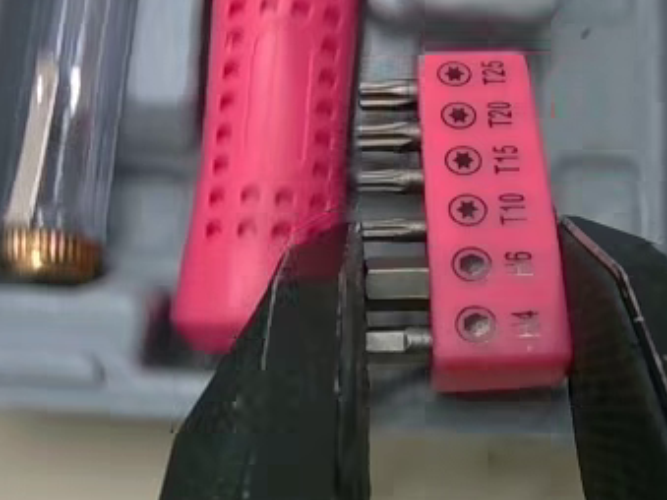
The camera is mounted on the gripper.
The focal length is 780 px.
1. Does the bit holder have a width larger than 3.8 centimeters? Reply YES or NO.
NO
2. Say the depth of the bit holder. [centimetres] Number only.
9.8
